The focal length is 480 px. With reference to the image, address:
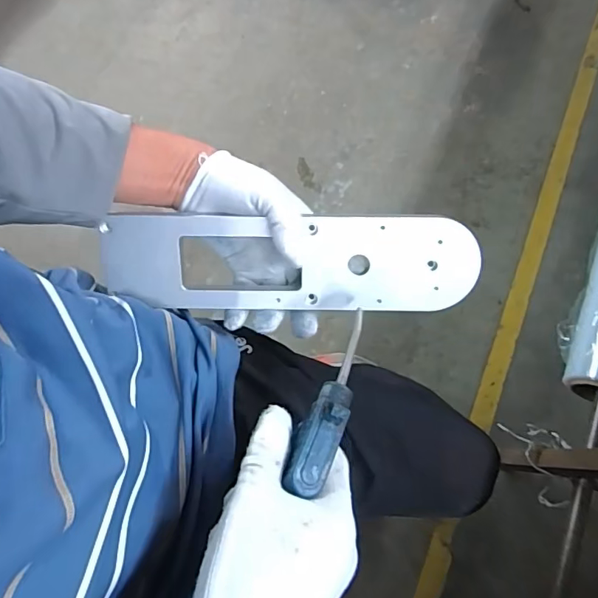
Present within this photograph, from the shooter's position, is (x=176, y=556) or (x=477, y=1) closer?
(x=176, y=556)

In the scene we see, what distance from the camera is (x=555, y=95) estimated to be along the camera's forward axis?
102.2 cm

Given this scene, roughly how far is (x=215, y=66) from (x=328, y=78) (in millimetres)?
288

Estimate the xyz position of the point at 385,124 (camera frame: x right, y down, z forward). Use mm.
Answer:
(198, -402, 1079)

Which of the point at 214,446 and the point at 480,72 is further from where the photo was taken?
the point at 480,72

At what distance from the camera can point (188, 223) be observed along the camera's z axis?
15.30 inches

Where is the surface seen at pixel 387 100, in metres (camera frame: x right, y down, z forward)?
(0.207, -0.464, 1.094)

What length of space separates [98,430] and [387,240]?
0.799ft

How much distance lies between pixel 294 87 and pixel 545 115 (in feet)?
1.898

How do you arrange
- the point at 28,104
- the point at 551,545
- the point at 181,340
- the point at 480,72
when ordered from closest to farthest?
the point at 28,104, the point at 181,340, the point at 551,545, the point at 480,72

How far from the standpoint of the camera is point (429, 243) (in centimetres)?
38.3

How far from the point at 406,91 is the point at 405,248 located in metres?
0.855

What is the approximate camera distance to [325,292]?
40.6 centimetres

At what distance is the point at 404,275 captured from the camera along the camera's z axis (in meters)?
0.396

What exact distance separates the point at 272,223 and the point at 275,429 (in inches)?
6.03

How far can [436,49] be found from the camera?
3.691 ft

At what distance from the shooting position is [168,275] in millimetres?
406

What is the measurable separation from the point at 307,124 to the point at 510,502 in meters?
0.878

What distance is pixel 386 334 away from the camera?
0.952m

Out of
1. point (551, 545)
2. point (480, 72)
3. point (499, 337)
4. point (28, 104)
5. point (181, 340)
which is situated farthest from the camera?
point (480, 72)

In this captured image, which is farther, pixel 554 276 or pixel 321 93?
pixel 321 93

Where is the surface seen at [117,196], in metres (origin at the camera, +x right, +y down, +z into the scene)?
(-0.147, -0.084, 0.394)

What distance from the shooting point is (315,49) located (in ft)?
3.839
